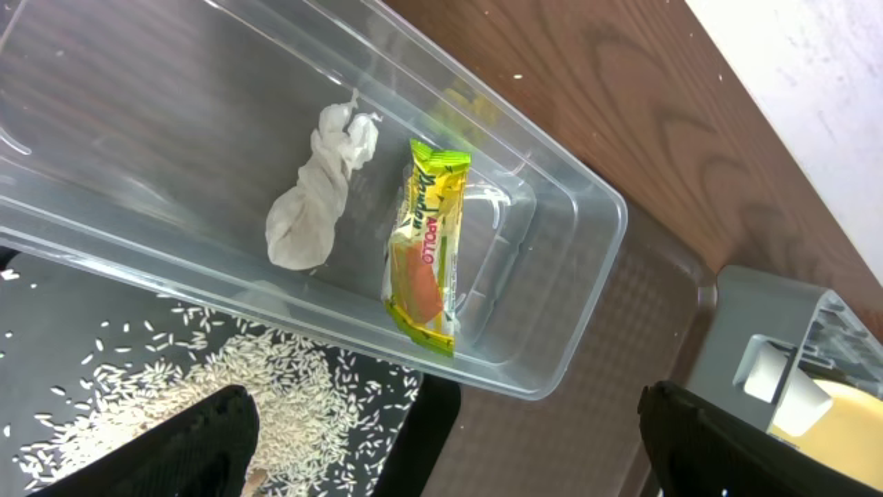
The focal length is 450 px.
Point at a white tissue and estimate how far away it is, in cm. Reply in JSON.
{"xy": [308, 207], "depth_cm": 24.7}
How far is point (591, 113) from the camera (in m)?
0.381
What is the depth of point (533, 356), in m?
0.276
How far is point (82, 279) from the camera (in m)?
0.224
